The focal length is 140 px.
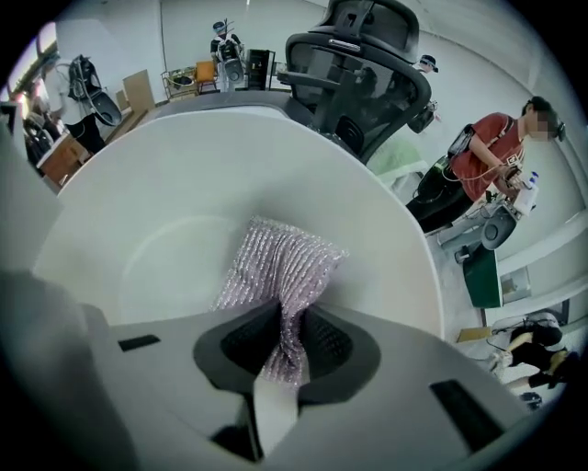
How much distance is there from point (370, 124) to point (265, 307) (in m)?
0.593

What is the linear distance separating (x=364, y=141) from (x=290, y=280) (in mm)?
590

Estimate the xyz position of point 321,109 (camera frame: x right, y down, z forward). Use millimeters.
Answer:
(59, -256, 231)

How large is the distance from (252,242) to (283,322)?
2.71 inches

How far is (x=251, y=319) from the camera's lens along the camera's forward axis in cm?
7.0

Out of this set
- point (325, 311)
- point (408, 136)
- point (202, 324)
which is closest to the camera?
point (202, 324)

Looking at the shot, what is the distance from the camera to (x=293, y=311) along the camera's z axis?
92 millimetres

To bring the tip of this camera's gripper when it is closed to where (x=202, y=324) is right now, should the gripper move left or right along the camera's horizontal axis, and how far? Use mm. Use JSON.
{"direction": "left", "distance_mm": 38}

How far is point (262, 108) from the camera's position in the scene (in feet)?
1.125

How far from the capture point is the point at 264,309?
86 millimetres

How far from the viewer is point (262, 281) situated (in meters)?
0.110

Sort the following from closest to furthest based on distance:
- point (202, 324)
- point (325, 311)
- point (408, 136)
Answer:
point (202, 324) → point (325, 311) → point (408, 136)

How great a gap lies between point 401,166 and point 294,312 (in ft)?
2.498

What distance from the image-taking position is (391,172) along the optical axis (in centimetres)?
55.9

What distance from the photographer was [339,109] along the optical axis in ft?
0.729

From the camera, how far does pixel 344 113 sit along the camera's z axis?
40.8cm

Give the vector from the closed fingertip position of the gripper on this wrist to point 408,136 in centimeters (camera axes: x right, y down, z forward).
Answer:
(52.8, -48.6, 33.5)

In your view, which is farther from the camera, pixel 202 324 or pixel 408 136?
pixel 408 136

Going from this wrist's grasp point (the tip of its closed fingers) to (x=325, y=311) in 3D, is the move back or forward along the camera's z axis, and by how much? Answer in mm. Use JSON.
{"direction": "back", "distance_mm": 24}

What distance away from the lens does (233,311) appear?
0.252ft

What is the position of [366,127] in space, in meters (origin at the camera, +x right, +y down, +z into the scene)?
(0.264, -0.380, 0.396)

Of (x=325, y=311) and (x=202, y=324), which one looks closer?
(x=202, y=324)

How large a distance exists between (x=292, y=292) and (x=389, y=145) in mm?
733

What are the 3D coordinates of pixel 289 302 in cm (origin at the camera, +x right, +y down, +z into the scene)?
(-0.2, 5.1, 9.5)

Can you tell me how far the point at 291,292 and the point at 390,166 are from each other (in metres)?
0.741
